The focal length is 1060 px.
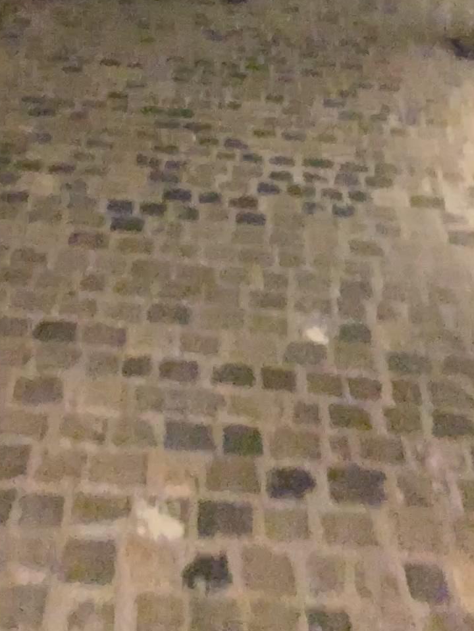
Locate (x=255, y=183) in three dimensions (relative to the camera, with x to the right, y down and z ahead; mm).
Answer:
(52, -379, 3015)

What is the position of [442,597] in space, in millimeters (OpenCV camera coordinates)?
(315, 430, 1716)

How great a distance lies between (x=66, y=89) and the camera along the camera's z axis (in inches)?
140

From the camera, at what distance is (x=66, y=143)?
3.16 meters

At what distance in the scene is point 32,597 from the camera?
165cm

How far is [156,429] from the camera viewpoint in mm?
2009

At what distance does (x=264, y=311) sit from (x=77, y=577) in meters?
0.89

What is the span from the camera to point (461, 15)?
4701mm

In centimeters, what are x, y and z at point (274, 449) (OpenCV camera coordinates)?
(7, 24, 199)

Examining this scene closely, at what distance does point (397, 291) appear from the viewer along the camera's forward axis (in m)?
2.54

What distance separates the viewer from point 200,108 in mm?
3495

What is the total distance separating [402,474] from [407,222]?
3.51 feet

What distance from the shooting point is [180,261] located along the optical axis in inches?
101

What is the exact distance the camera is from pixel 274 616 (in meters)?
1.65
